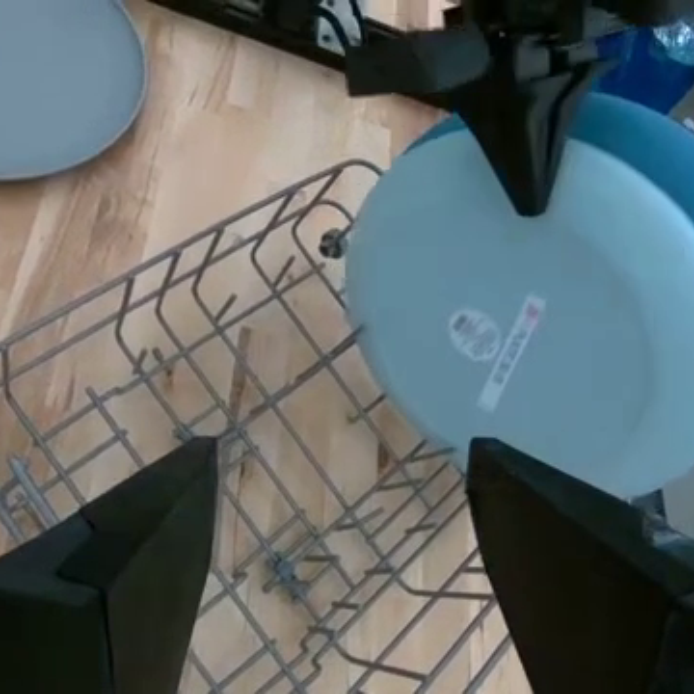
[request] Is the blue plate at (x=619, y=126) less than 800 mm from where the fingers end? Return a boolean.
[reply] True
